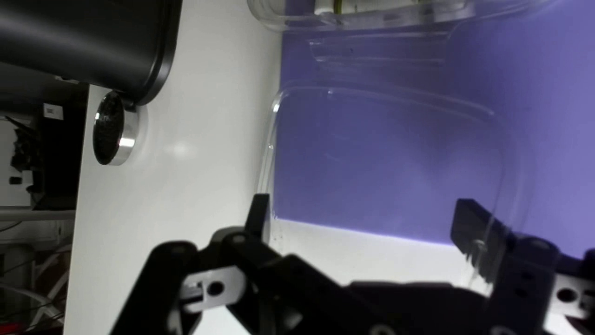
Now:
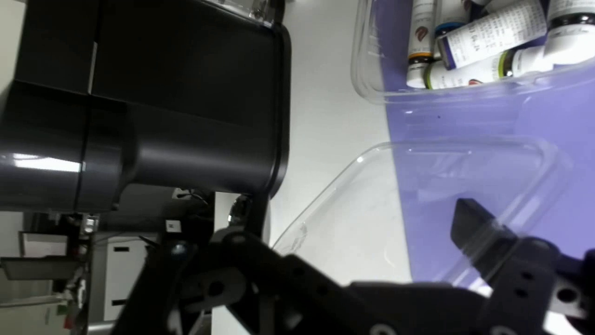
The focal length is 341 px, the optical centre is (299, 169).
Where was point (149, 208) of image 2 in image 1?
[22, 85]
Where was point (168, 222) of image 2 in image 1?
[46, 106]
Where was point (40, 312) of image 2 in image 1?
out of view
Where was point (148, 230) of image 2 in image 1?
[19, 111]
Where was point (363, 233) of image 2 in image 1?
[236, 158]
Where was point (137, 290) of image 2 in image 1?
on the gripper
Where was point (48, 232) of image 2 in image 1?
out of view
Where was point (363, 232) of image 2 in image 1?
[237, 157]
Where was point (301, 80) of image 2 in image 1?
out of view
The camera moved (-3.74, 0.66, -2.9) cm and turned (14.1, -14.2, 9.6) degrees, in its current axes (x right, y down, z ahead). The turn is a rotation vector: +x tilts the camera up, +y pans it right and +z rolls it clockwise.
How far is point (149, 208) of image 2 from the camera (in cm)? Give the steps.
Same point in image 1: (22, 85)
Lens distortion: small
Without the rotation = (22, 85) rotated by (-14.1, 14.2, -9.6) degrees = (141, 210)
Disparity in x = 141 - 149 = -8 px, too small to triangulate
Depth by eye ≈ 222.2 cm
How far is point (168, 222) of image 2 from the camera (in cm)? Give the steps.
Same point in image 1: (46, 106)
Lens distortion: small
Without the rotation = (46, 106) rotated by (-14.1, 14.2, -9.6) degrees = (159, 224)
Disparity in x = 159 - 168 = -9 px, too small to triangulate
Depth by eye ≈ 227.2 cm
